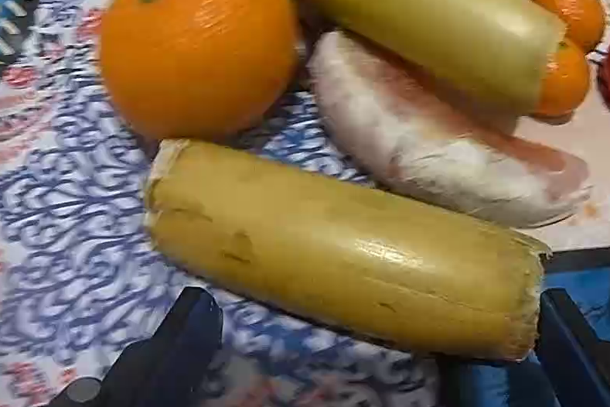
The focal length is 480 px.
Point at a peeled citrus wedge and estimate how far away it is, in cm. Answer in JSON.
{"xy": [436, 149], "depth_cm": 13.7}
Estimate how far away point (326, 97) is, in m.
0.148
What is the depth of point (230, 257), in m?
0.114
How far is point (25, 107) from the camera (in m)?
0.146
